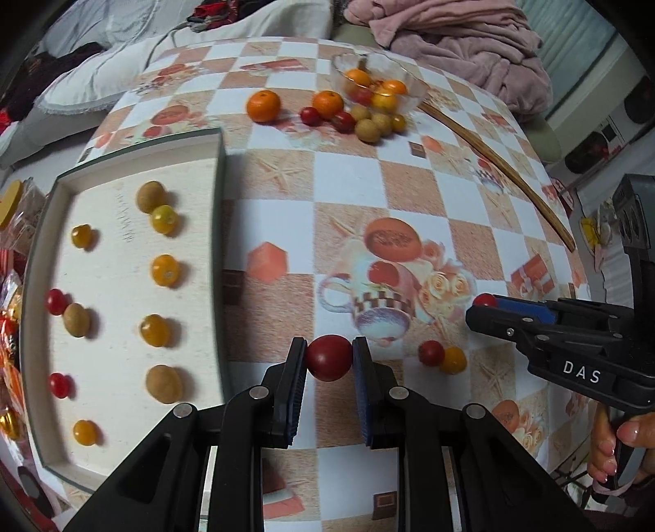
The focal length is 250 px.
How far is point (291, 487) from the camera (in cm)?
13.2
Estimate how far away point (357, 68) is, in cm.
26.8
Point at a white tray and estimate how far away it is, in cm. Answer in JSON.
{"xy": [123, 287], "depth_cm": 14.8}
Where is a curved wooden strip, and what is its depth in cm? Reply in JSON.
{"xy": [500, 164], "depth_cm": 27.8}
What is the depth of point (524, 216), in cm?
26.5
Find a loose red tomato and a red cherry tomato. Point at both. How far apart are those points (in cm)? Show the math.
Loose red tomato: pixel (431, 353), depth ~ 16.7 cm
Red cherry tomato: pixel (330, 357), depth ~ 10.8 cm
Difference across the image ~ 7.5 cm
Depth difference = 16.7 - 10.8 = 5.9 cm
Straight-line distance = sqrt(difference across the image**2 + depth difference**2) = sqrt(7.5**2 + 5.9**2) = 9.5 cm
